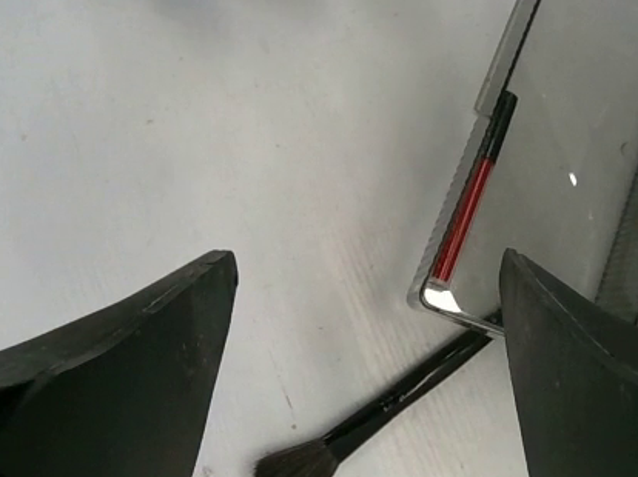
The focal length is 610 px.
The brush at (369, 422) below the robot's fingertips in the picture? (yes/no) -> Yes.
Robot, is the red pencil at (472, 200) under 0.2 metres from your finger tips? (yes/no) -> yes
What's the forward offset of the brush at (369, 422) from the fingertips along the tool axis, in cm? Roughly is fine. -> 3 centimetres from the fingertips.
